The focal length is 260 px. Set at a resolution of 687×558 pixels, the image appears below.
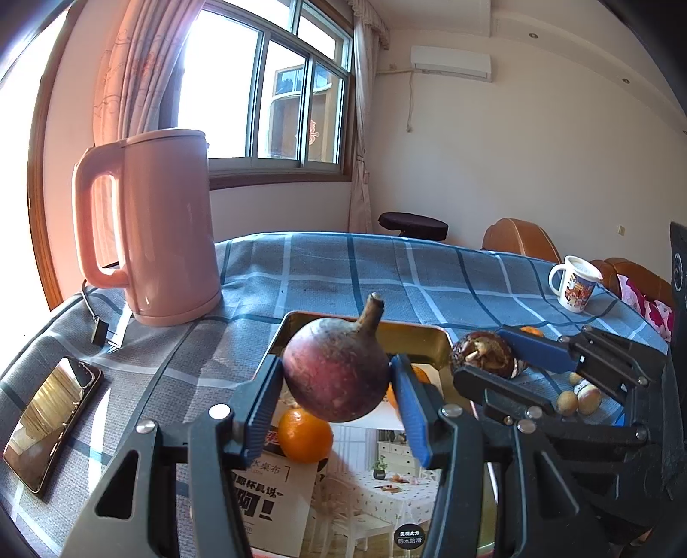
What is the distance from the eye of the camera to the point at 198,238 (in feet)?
0.940

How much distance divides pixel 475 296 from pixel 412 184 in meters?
2.277

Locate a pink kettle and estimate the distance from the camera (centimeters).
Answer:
(154, 223), 23.3 centimeters

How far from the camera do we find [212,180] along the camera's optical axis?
40.57 inches

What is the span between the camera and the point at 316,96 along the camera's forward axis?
1680mm

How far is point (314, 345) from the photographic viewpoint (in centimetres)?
10.7

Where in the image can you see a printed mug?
(576, 283)

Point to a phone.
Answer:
(51, 423)

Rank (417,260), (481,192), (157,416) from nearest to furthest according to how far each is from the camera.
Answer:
(157,416) → (417,260) → (481,192)

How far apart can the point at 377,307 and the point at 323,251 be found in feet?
1.043

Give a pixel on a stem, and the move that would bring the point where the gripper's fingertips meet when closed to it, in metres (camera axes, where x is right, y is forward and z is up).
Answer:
[370, 315], offset (0.015, -0.015, 0.025)

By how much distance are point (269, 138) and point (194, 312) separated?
1.515m

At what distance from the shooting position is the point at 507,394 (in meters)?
0.093

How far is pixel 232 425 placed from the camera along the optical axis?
7.2cm

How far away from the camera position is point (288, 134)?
155.0 centimetres

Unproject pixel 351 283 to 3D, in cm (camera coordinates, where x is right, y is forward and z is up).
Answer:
(2.2, 39.0, 1.6)

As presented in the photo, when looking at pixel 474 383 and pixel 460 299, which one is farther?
pixel 460 299

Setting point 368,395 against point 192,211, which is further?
point 192,211

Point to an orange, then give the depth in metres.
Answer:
[305,436], 0.141 metres

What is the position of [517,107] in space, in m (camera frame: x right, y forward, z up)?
(1.707, 1.541, 1.748)

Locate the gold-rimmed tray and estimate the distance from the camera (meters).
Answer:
[412,333], 0.236 meters

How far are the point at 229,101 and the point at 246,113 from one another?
0.485ft

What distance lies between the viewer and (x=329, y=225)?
86.16 inches
